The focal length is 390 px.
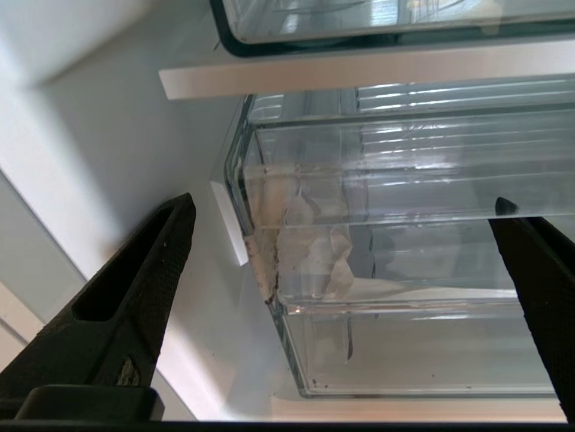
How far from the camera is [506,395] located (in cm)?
18.1

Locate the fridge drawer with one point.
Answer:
(436,252)

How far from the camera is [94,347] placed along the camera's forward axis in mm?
69

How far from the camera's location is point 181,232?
10.8cm

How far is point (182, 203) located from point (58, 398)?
0.060 metres

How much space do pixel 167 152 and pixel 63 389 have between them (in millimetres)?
71

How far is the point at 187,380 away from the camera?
158 millimetres

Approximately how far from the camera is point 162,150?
0.113 m

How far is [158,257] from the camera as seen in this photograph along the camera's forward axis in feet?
0.300

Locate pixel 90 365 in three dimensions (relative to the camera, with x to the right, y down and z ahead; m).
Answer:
(-0.033, 0.025, 0.066)

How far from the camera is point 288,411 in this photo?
0.633ft

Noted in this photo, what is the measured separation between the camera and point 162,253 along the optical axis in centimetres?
9.4

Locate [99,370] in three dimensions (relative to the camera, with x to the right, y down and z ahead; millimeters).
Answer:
(-31, 26, 66)
